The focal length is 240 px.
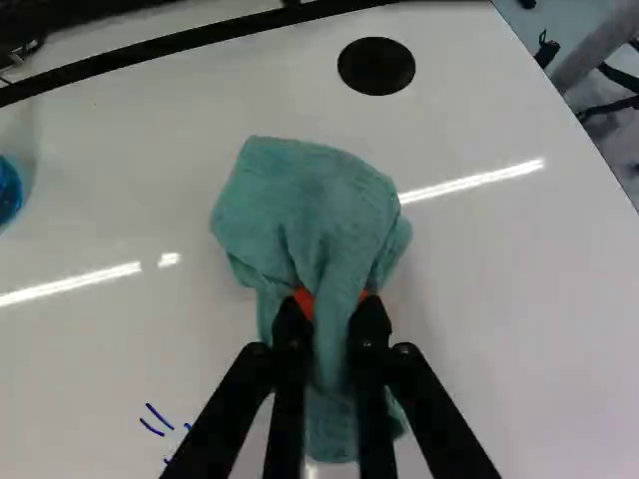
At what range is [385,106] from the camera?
0.862 feet

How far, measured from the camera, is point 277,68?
0.915 feet

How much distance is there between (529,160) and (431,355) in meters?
0.223

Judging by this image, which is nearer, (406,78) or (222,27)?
(406,78)

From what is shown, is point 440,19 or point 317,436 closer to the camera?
point 317,436

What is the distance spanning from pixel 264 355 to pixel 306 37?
0.359m

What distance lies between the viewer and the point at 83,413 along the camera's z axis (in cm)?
18.4

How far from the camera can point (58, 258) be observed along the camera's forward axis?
218 millimetres

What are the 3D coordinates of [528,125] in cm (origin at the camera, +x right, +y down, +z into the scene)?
(21.8, -13.4, 25.4)

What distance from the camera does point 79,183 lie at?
240 millimetres

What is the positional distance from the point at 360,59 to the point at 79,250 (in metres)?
0.358

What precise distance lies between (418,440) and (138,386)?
214mm

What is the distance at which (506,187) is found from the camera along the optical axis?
0.775 ft

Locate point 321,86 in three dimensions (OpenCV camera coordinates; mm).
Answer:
(-7, -185, 271)

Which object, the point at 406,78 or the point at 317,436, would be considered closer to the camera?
the point at 317,436

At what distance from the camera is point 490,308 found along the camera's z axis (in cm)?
20.6

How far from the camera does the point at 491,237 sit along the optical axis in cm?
22.3

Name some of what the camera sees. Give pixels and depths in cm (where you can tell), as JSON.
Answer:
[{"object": "glossy white table", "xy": [519, 299], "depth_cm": 20.8}, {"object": "crumpled green cloth towel", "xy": [307, 199]}]
